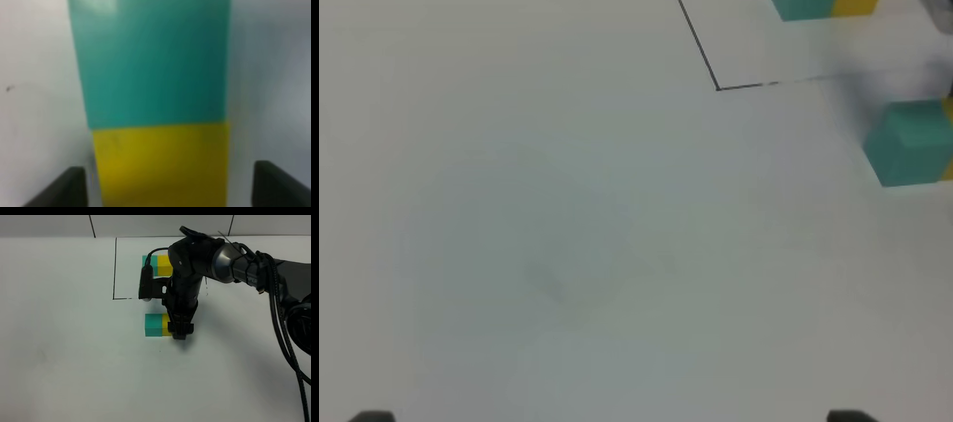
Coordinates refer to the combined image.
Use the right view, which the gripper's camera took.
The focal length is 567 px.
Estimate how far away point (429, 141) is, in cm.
46.6
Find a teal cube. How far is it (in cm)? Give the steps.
Pixel: (913, 139)
Endpoints: (909, 101), (915, 183)
Size in the image = √((915 - 909)² + (183 - 101)²) = 82 px
True size ≈ 6.3 cm
Distance = focal length × true size / size in the image = 567 × 6.3 / 82 = 43.6 cm
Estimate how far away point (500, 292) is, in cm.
38.0
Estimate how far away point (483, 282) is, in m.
0.38
